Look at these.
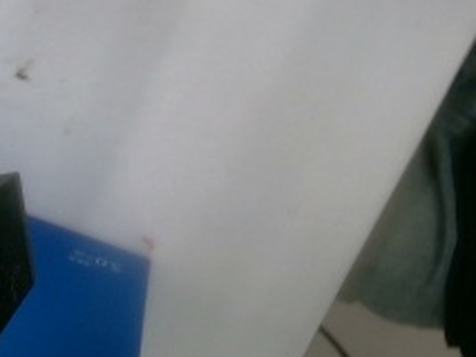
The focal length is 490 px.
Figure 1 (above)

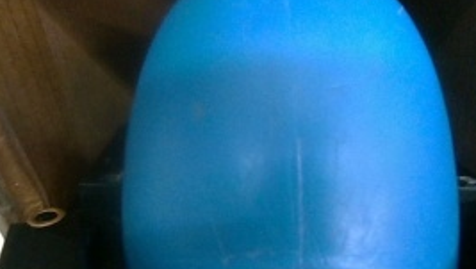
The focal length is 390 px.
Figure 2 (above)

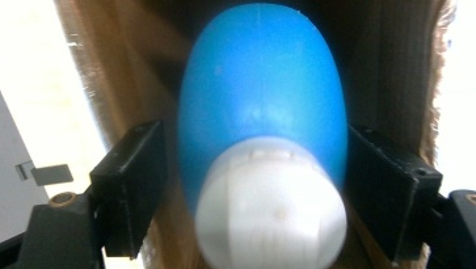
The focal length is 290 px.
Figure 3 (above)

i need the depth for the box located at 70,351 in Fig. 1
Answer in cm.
22.4 centimeters
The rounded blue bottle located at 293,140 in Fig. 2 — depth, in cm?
6.3 centimeters
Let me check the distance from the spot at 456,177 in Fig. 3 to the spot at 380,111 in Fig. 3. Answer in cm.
23.3 centimeters
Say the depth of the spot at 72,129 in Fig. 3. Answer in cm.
28.1 centimeters
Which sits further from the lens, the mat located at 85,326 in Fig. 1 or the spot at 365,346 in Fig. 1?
The spot at 365,346 in Fig. 1
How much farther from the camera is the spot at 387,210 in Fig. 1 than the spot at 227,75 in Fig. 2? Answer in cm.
38.0 centimeters
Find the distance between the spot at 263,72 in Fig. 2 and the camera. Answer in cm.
6.5 centimeters
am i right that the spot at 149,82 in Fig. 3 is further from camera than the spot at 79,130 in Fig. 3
Nope
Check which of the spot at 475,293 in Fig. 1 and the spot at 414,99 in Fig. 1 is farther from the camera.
The spot at 475,293 in Fig. 1
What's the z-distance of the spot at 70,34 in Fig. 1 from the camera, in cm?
28.9 centimeters
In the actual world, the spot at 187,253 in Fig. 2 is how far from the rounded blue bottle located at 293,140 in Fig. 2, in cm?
2.5 centimeters
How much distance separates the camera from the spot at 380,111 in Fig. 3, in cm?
9.7 centimeters
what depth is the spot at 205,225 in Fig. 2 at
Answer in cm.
6.2 centimeters
